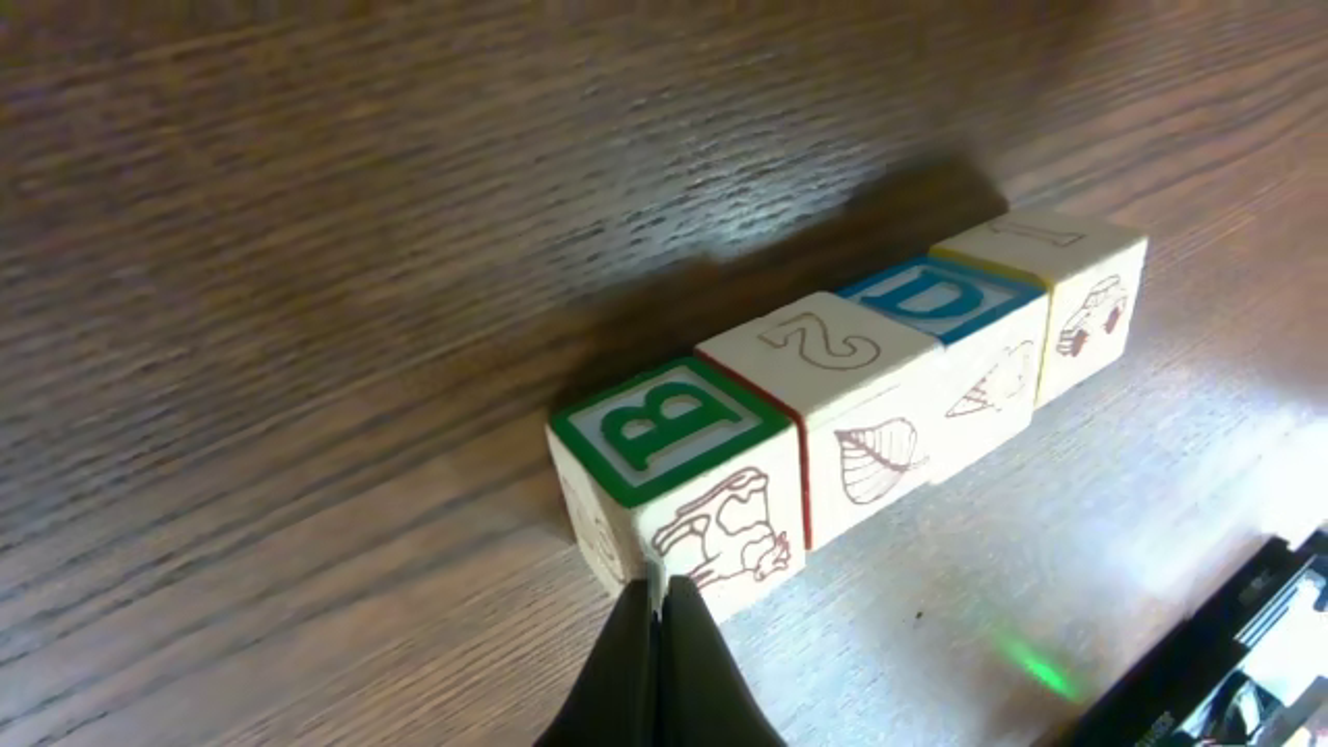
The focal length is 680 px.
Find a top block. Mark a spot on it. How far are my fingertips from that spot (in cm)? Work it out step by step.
Where the fingertips would meet: pixel (659, 613), depth: about 9.5 cm
Top block: pixel (1067, 252), depth: about 13.3 cm
Forward = object depth - fingertip depth = 13.3 - 9.5 = 3.8 cm
Right of the fingertips: about 8.1 cm
Down from the fingertips: about -5.8 cm
Straight-line distance = sqrt(forward^2 + right^2 + down^2) = sqrt(3.8^2 + 8.1^2 + (-5.8)^2) = 10.7 cm
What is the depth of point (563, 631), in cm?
13.3
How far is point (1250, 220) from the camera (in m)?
0.232
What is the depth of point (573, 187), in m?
0.100
